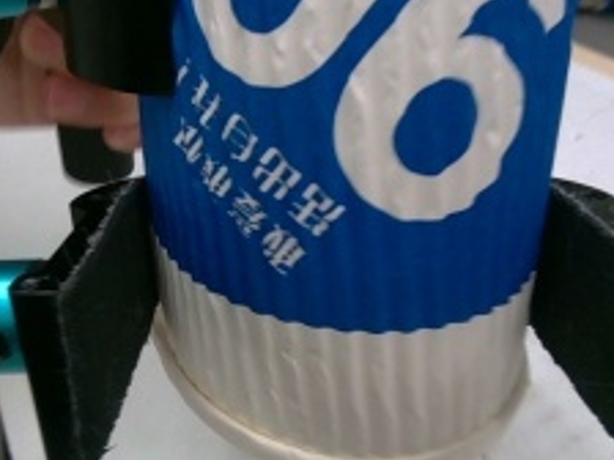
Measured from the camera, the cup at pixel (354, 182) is 0.074 m away.
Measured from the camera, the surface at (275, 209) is 0.077 m away.
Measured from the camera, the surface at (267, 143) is 0.074 m away.
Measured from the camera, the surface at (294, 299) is 0.081 m away.
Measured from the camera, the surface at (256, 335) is 0.085 m away.
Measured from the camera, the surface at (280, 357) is 0.085 m away.
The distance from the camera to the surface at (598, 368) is 0.089 m.
